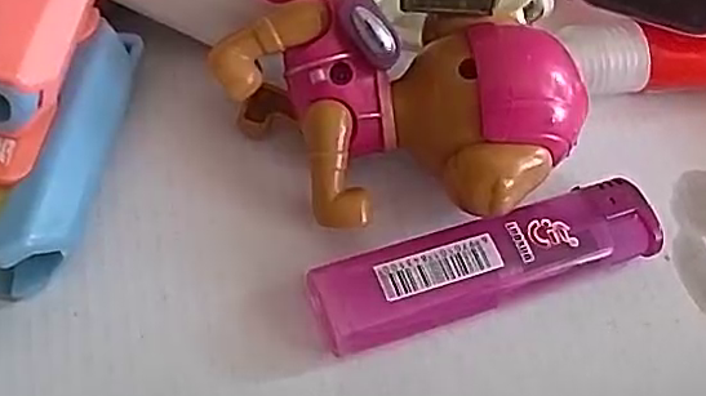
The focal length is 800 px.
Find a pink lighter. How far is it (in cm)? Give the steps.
Location: (414, 285)
Edge pixels: (472, 223), (497, 304)
Size in the image = √((497 − 472)² + (304 − 223)²) = 85 px
True size ≈ 1.8 cm
Distance from the camera = focal length × true size ÷ size in the image = 800 × 1.8 ÷ 85 = 16.9 cm
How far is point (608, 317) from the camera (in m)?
0.165
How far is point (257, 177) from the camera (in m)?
0.181
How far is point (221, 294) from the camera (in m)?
0.167
